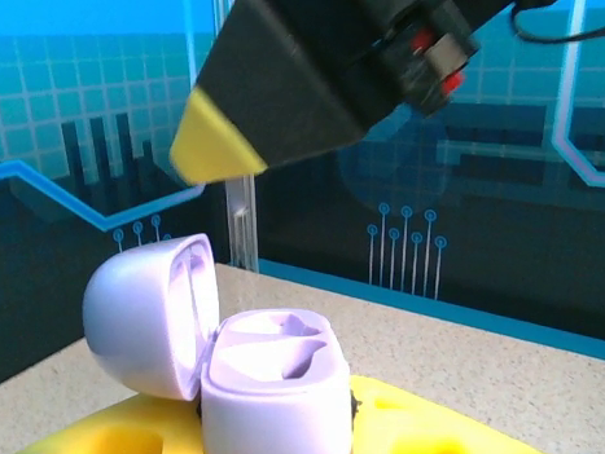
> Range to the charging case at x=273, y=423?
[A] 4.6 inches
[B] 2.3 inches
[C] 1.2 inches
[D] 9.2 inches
B
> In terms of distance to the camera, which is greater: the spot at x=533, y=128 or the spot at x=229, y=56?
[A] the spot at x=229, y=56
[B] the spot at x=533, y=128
B
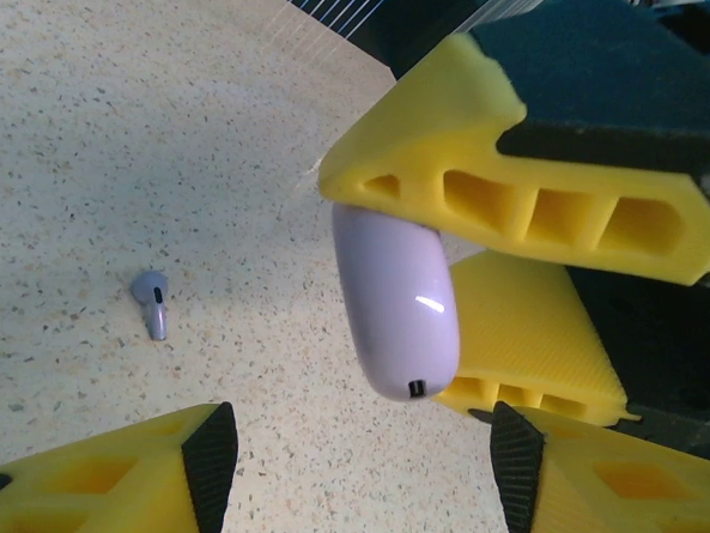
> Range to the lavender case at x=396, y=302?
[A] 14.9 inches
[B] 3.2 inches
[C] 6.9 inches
B
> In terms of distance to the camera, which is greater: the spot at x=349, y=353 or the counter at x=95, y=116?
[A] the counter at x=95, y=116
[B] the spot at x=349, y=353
B
